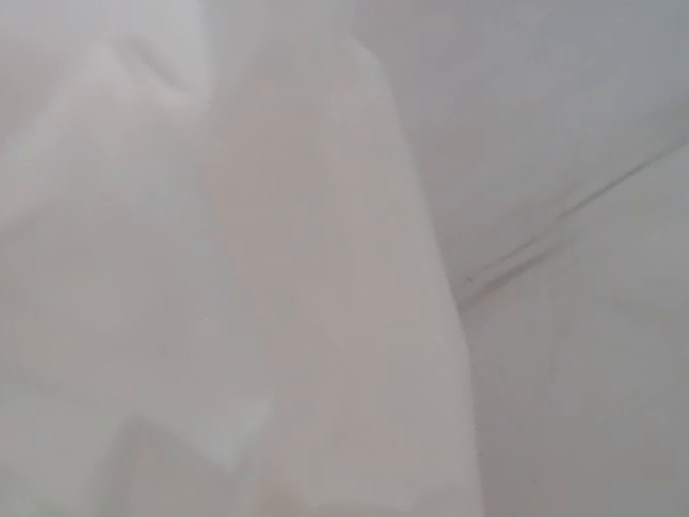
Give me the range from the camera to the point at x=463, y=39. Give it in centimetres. 18.8
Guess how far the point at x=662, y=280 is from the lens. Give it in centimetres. 15.1
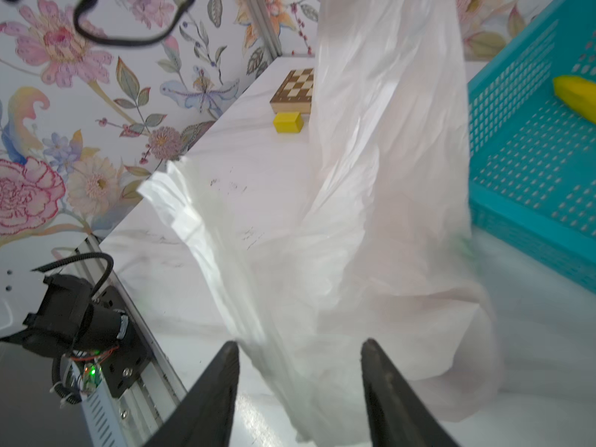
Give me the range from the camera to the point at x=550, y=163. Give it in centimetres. 32.5
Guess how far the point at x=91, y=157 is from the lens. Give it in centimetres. 57.6
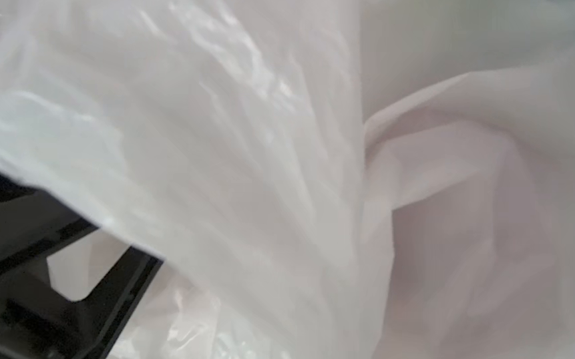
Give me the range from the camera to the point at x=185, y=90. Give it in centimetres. 6.8
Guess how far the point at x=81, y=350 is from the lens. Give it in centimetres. 14.1
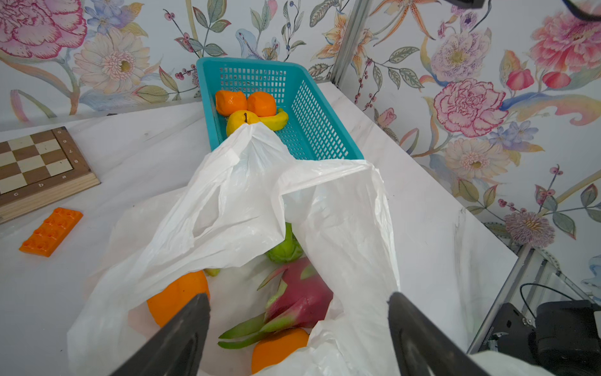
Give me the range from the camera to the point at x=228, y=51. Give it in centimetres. 56.4
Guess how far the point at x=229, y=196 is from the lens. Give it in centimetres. 24.1
